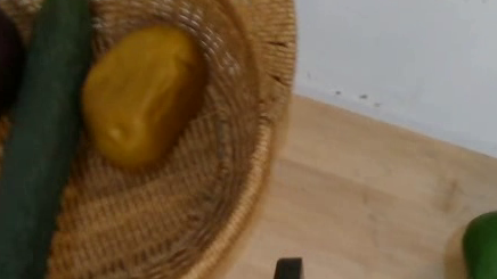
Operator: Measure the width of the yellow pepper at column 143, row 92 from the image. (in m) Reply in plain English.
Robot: To fit around the yellow pepper at column 143, row 92, the fingers should spread 0.065 metres.
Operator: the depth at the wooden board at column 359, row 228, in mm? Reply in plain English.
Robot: In this image, the depth of the wooden board at column 359, row 228 is roughly 427 millimetres.
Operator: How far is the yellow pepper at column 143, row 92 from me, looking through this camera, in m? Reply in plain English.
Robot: From the viewpoint of this photo, the yellow pepper at column 143, row 92 is 0.405 metres away.
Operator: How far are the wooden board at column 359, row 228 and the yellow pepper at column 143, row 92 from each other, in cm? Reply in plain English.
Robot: A string stretched from the wooden board at column 359, row 228 to the yellow pepper at column 143, row 92 would measure 15.4 centimetres.
